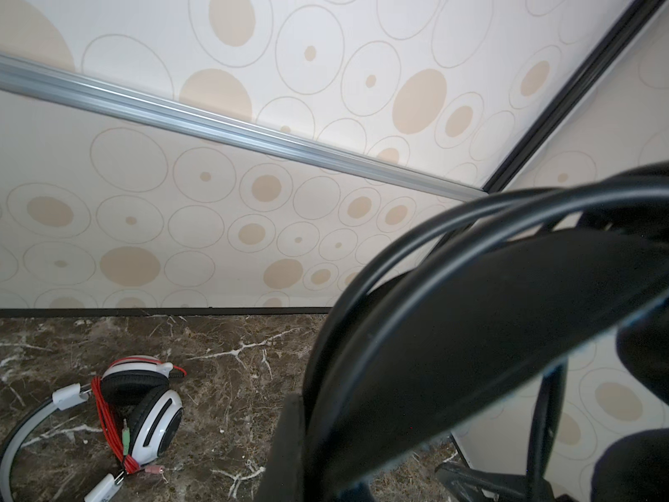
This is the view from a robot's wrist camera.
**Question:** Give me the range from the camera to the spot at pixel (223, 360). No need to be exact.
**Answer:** The depth is 0.59 metres.

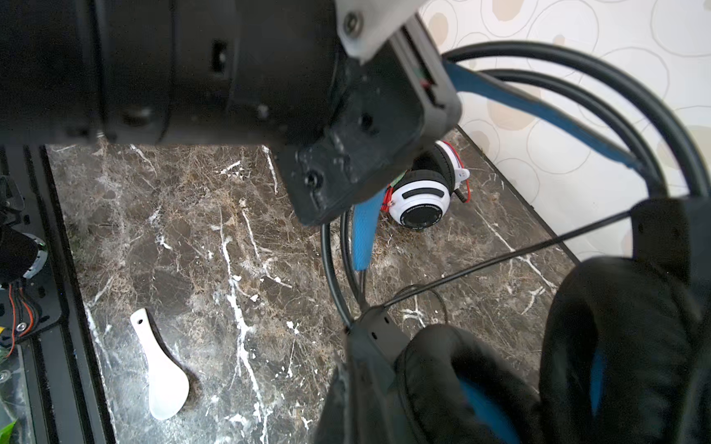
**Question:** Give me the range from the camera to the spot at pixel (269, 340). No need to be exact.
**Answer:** The depth is 0.38 metres.

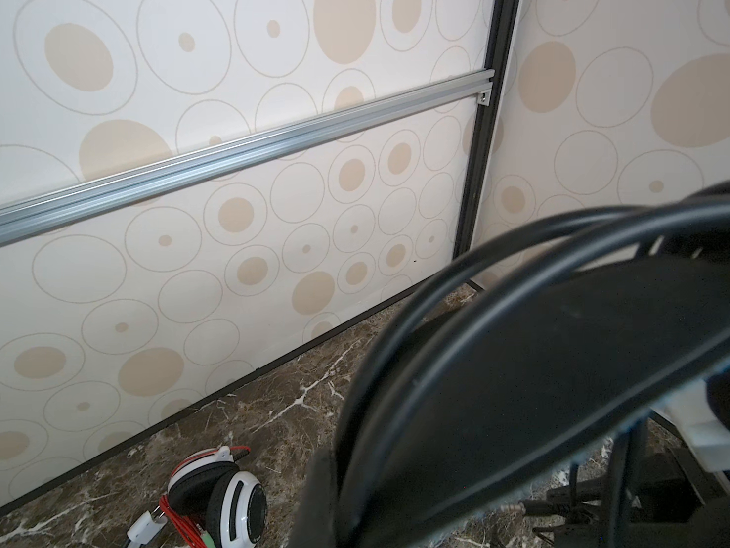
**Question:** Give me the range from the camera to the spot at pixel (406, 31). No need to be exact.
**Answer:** The depth is 0.54 metres.

